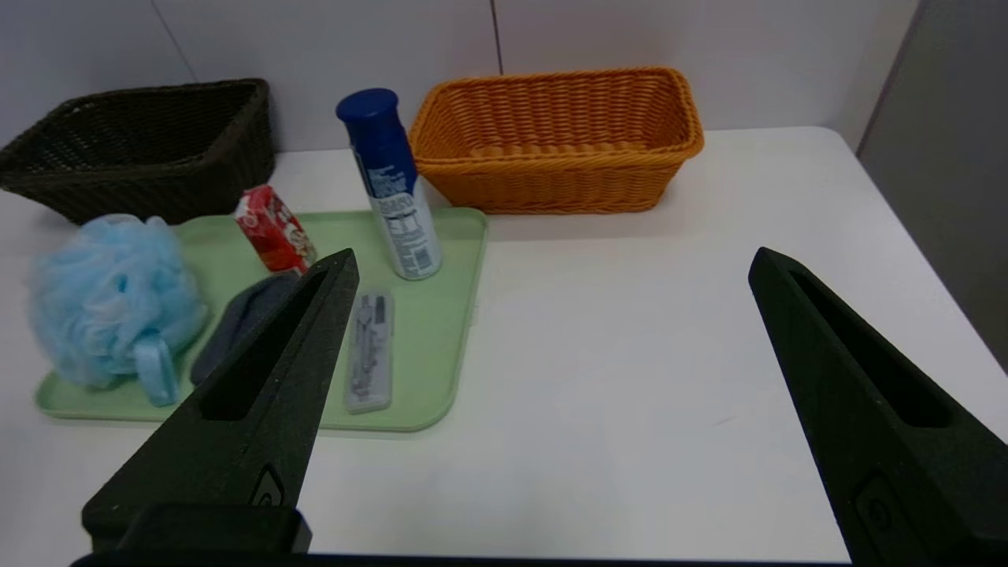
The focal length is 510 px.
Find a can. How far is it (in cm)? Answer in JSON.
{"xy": [365, 111], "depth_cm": 37.8}
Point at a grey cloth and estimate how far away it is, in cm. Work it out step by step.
Pixel: (253, 304)
Edge pixels: (193, 364), (286, 271)
Size in pixels = √((286 − 193)² + (364 − 271)²) = 132 px
Actual size ≈ 10.9 cm
Distance from the camera = focal length × actual size ÷ size in pixels = 510 × 10.9 ÷ 132 = 42.1 cm
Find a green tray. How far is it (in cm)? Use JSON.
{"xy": [431, 300], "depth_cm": 47.9}
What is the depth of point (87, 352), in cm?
39.6
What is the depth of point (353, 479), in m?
0.366
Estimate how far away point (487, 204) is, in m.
0.547
